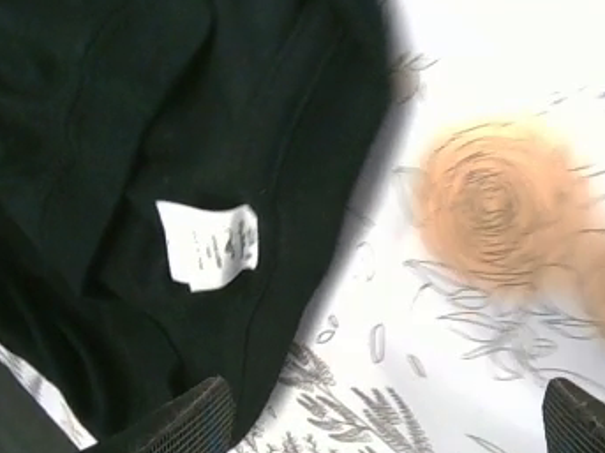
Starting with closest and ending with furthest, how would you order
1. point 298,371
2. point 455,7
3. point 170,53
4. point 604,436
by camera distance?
point 604,436 < point 455,7 < point 170,53 < point 298,371

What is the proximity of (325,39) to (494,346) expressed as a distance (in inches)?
3.42

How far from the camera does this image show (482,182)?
16.4 centimetres

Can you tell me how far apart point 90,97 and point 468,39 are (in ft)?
0.387

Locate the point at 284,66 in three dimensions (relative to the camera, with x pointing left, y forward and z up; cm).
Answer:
(0.4, 17.9, 3.9)

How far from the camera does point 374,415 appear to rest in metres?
0.206

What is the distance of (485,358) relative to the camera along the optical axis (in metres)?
0.175

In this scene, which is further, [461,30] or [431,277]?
[431,277]

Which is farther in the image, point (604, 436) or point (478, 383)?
point (478, 383)

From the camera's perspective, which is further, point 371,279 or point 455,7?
point 371,279

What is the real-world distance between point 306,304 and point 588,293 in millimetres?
84

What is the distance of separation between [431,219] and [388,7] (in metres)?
0.052

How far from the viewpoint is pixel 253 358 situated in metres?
0.218

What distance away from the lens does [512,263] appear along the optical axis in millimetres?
164

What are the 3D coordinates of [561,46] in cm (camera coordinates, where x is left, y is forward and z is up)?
(-5.4, 14.4, 3.8)

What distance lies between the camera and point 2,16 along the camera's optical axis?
22.0 centimetres

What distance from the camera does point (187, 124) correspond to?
8.27 inches

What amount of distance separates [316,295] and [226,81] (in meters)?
0.065

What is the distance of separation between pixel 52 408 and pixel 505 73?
0.904 ft

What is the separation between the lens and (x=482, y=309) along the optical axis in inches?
6.78

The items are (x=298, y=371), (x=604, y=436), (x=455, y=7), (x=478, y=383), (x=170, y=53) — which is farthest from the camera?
(x=298, y=371)

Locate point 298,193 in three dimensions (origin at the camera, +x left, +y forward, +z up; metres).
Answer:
(0.001, 0.190, 0.009)

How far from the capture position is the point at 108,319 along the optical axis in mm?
262
